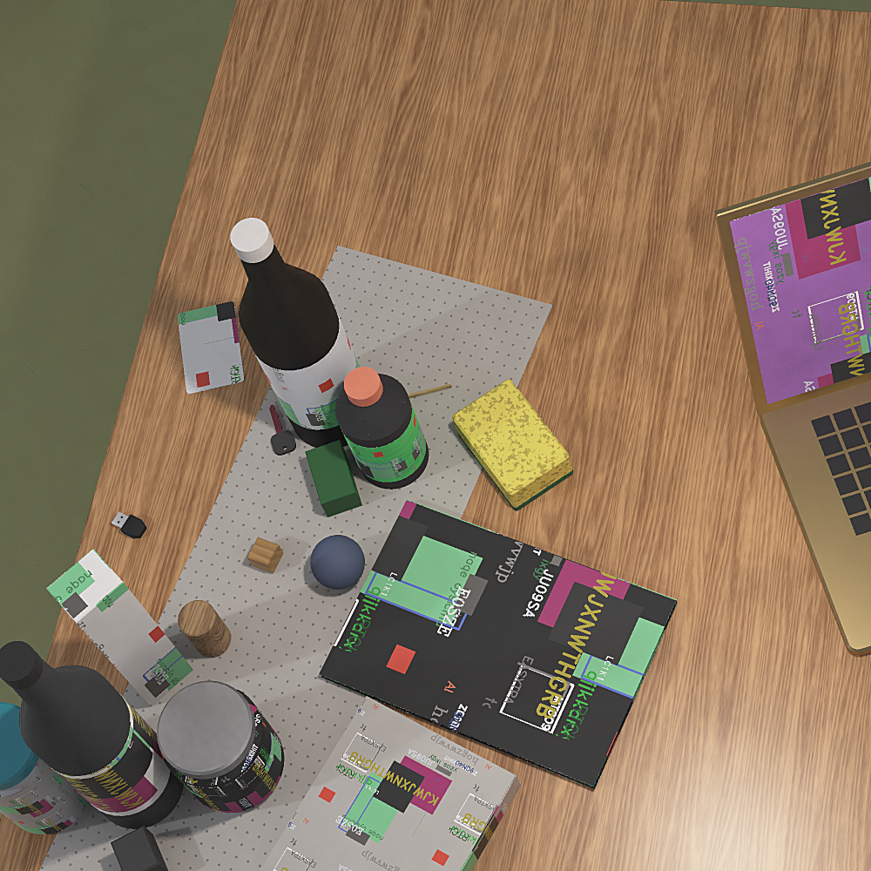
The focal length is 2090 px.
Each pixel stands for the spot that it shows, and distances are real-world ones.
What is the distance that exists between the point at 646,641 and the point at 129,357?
4.228 feet

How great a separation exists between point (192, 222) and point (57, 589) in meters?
0.493

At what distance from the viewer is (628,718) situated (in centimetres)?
168.5

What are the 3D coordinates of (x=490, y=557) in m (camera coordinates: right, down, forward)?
(0.047, 0.103, 1.756)

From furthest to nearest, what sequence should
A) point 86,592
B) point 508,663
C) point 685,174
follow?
1. point 685,174
2. point 508,663
3. point 86,592

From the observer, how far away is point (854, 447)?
1.742 meters

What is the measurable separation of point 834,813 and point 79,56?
6.112 ft

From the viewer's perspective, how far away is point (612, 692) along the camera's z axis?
1686mm

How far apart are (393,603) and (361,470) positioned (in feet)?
0.422

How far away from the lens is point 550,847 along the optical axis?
1.649 m

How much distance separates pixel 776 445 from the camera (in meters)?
1.755

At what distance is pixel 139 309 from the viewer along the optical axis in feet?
9.337

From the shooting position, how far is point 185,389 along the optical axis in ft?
6.199

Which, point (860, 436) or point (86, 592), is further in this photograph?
point (860, 436)

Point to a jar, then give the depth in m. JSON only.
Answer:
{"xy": [220, 746], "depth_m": 1.622}

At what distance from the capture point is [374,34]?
203.0cm

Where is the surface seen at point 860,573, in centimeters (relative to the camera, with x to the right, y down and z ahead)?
(34.5, 11.2, 169.3)

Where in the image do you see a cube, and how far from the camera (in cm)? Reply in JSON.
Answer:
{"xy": [265, 555], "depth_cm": 177.9}

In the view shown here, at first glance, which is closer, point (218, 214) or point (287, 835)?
point (287, 835)
